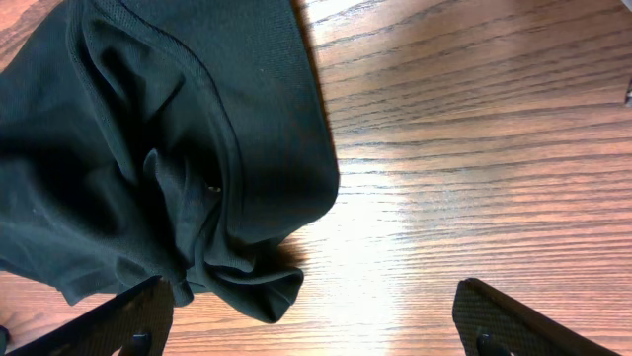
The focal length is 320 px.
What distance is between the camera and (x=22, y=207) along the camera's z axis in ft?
0.721

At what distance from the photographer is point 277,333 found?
0.952 feet

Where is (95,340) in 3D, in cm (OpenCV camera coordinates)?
(-4.3, 3.2, 6.2)

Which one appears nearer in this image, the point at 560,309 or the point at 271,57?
the point at 271,57

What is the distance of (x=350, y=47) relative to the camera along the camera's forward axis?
15.2 cm

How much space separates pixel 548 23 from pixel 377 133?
0.085m

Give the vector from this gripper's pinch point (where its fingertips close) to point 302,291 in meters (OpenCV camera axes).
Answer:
(-0.008, 0.055, 0.157)

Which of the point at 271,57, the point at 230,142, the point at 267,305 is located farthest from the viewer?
the point at 267,305

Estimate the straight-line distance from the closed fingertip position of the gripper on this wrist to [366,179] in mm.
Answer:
104

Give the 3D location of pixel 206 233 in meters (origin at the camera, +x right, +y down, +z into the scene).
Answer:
(-0.065, 0.035, 0.196)

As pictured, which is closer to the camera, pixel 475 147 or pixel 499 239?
pixel 475 147

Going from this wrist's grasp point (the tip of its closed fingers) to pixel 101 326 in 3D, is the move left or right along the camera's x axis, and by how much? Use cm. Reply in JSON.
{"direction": "left", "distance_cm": 4.3}

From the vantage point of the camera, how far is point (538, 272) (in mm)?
196

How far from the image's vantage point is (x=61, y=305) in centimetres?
35.3

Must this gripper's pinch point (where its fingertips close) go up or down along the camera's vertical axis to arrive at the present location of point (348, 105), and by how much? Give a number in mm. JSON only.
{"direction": "up", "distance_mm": 72}

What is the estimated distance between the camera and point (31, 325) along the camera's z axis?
0.397 meters

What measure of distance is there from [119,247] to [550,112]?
0.248m

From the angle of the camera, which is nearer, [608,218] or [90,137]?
[608,218]

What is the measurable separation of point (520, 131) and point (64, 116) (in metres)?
0.258

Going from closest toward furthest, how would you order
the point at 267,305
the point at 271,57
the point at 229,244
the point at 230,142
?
the point at 271,57
the point at 230,142
the point at 229,244
the point at 267,305

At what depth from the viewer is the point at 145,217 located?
20.1cm

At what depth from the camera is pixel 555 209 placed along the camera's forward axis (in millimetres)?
172

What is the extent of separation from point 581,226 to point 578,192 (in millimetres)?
24

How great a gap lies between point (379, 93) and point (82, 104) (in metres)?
0.171

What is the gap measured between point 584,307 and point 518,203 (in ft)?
0.309

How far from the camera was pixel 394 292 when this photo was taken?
231 mm

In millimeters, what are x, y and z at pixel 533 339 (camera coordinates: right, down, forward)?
(43, 32, 62)
